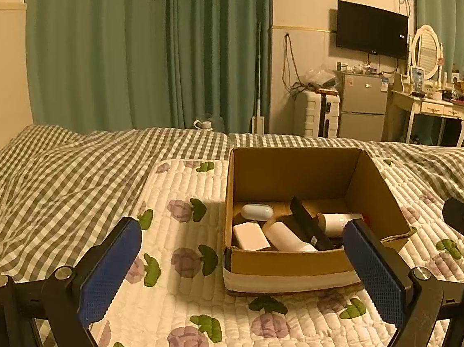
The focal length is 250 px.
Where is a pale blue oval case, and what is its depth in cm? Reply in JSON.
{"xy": [257, 211], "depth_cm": 37.1}
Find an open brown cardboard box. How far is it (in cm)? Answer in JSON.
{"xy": [292, 262], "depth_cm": 23.7}
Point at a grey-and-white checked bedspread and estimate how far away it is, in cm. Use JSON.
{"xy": [25, 188], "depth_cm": 30.2}
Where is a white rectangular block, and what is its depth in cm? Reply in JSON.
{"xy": [251, 236], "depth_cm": 34.5}
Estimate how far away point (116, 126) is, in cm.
133.6
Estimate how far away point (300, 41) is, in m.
2.03
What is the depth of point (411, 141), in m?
1.86
